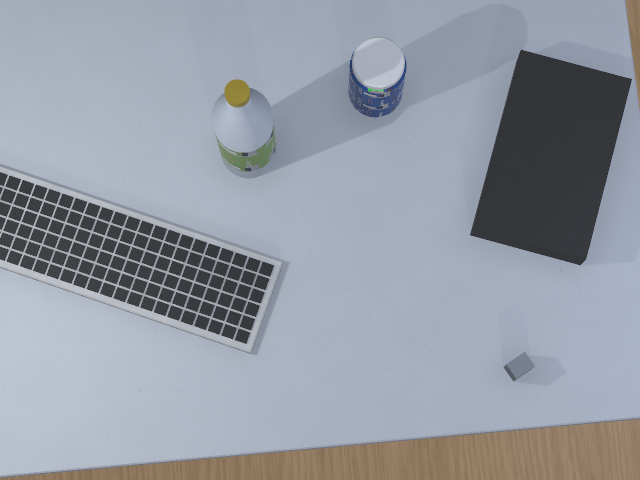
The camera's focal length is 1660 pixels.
Please tell me the depth of the bottle near (x=244, y=130) as seen from the camera.
Answer:
2.04 m.
From the camera, how far is the jar near (x=376, y=76)?
Answer:
2.12 m.
The jar near (x=376, y=76) to the keyboard near (x=134, y=261), how far?
Answer:
0.41 m.
Is the camera more than 5 m away from the keyboard near (x=134, y=261)?
Answer:
No.
